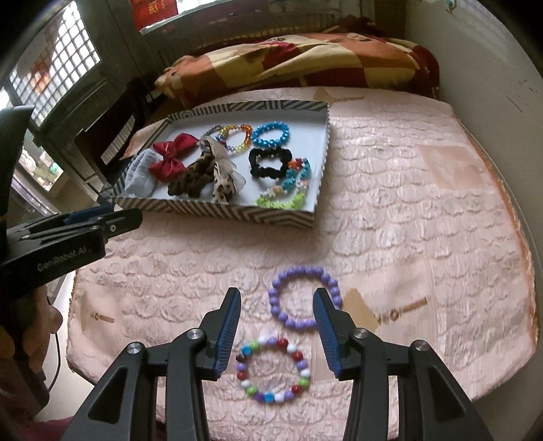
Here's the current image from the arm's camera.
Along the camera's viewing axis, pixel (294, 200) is 228 millimetres out.
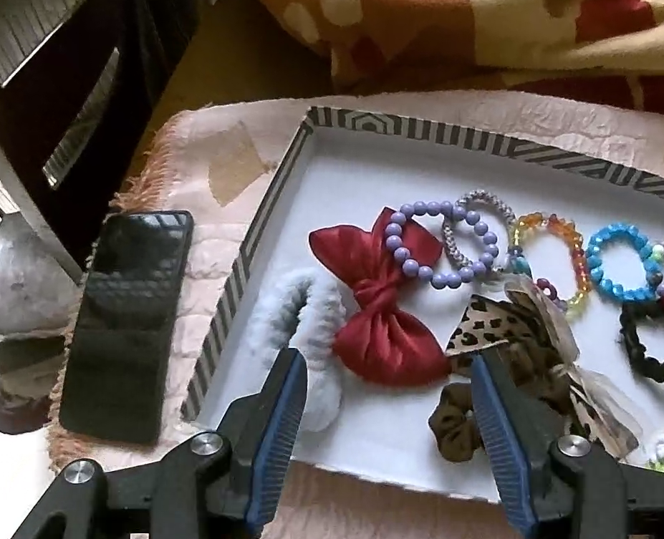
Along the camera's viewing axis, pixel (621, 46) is 266 millimetres out.
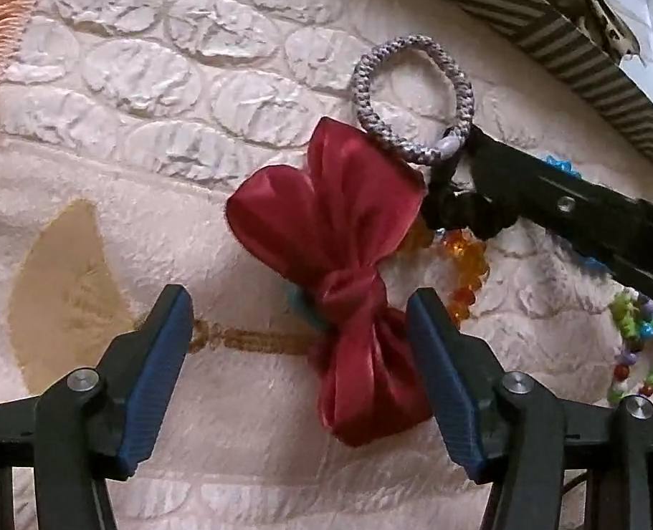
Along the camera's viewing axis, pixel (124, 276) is 127 millimetres out.
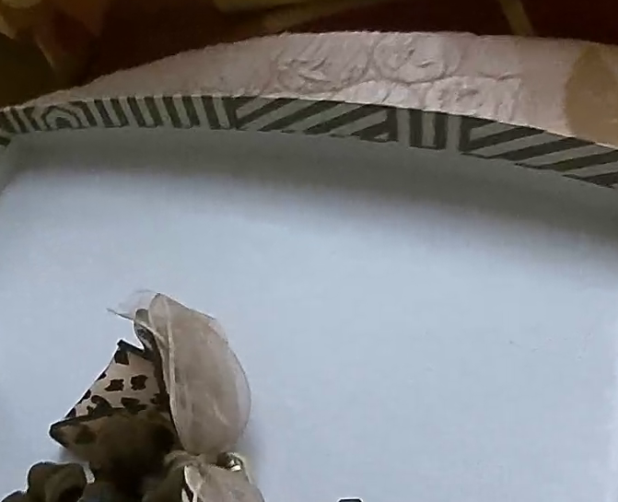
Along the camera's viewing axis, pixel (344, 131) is 238 millimetres out.
